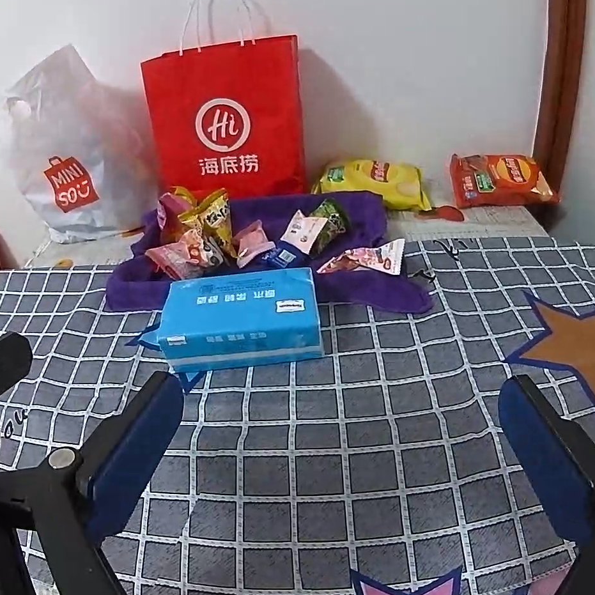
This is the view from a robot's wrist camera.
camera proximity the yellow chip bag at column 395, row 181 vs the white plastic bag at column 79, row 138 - the white plastic bag
